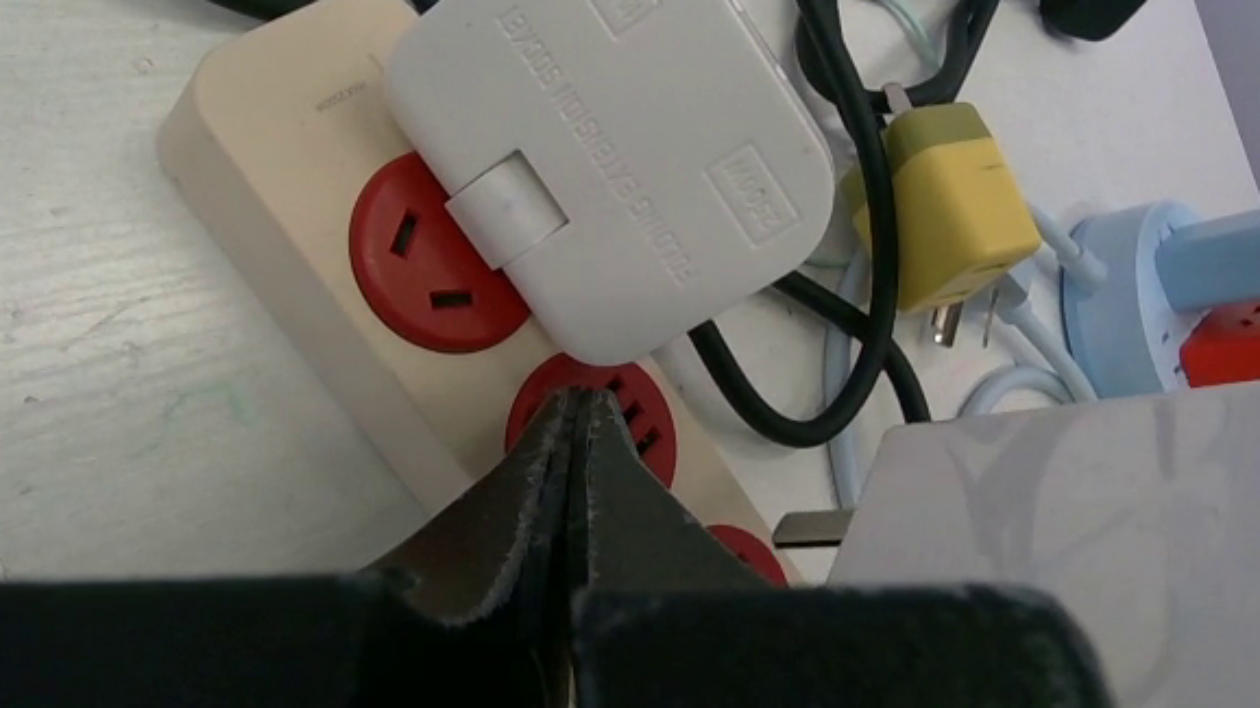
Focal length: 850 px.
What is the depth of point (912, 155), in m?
0.219
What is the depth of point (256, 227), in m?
0.137
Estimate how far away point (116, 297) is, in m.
0.141
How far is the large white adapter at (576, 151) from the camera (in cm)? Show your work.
Real span ~ 5.6 cm
Endpoints: (459, 226), (759, 35)
Span in pixels = sqrt((759 - 459)**2 + (226 - 35)**2) = 356 px
Distance from the camera = focal length * real span / span in pixels = 850 * 5.6 / 356 = 13.4 cm
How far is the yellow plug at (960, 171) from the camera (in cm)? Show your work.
Real span ~ 5.1 cm
Endpoints: (955, 103), (971, 294)
Span in pixels = sqrt((971 - 955)**2 + (294 - 103)**2) = 192 px
Distance from the camera = focal length * real span / span in pixels = 850 * 5.1 / 192 = 22.6 cm
